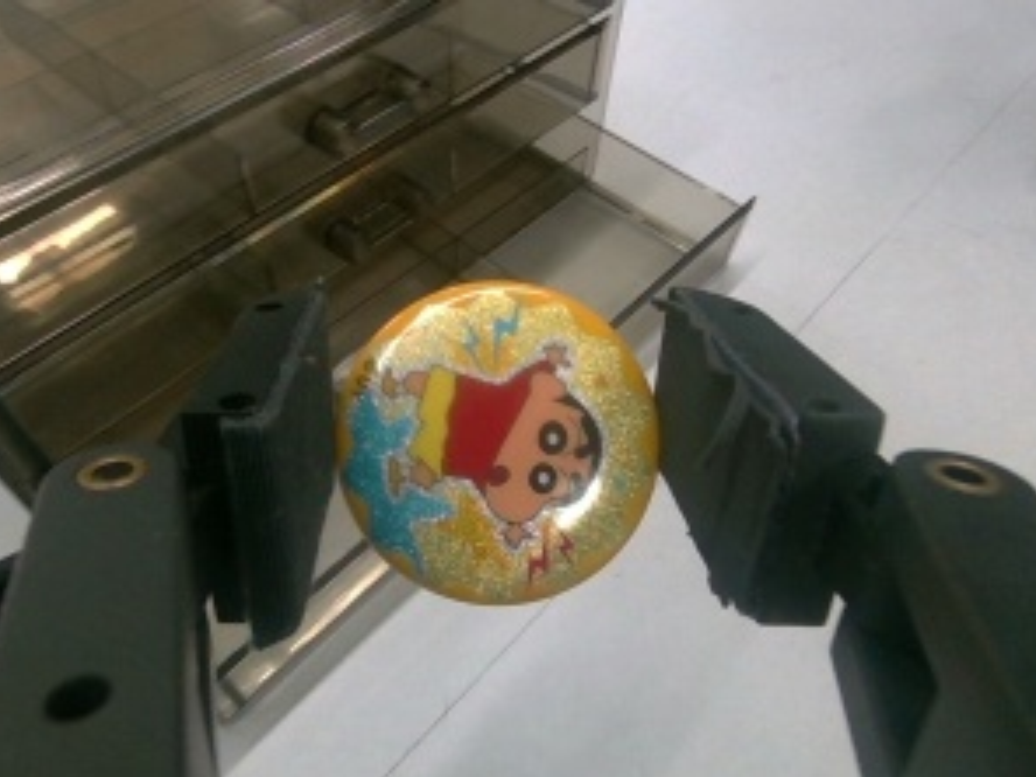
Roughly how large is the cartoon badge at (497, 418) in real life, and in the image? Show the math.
Actual span ≈ 4.1 cm
Edges: (497, 281), (497, 600)
Span in pixels = 600 - 281 = 319 px
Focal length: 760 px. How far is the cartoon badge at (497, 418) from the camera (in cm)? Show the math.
Depth = focal length * actual span / span in pixels = 760 * 4.1 / 319 = 9.8 cm
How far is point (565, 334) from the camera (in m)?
0.10
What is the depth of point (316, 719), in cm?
18.7
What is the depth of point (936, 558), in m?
0.07
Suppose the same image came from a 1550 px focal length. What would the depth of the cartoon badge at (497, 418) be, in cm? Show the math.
Depth = focal length * actual span / span in pixels = 1550 * 4.1 / 319 = 19.9 cm
